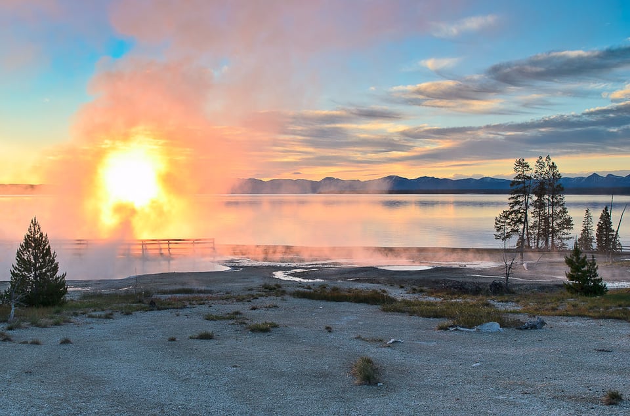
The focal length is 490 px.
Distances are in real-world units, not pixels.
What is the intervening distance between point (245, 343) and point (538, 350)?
798cm

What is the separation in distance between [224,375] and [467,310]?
39.3 feet

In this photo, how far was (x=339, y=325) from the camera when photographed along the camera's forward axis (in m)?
17.8

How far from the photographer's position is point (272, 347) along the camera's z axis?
13633 mm

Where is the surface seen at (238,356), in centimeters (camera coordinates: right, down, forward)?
(-197, 383, 1254)

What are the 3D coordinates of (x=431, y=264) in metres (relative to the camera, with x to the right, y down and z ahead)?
(11.88, 5.76, 49.56)

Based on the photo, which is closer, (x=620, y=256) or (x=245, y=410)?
(x=245, y=410)

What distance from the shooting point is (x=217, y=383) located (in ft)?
32.9

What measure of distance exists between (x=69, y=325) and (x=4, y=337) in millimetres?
2863

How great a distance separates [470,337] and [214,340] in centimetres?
769

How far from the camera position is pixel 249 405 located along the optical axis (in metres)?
8.67

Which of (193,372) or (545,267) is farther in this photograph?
(545,267)

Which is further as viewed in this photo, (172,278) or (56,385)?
(172,278)

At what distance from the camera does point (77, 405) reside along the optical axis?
8.65 m

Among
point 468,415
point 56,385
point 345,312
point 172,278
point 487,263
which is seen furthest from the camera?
point 487,263

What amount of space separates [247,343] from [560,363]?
8.22 meters

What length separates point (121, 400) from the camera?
892cm

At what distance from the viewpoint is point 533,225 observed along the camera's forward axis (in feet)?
237

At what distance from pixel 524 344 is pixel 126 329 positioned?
41.7 feet

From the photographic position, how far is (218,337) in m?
15.0

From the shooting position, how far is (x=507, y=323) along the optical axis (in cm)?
1638

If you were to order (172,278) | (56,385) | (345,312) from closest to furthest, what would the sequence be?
1. (56,385)
2. (345,312)
3. (172,278)

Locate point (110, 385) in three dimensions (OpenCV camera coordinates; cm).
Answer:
(-415, 361, 987)
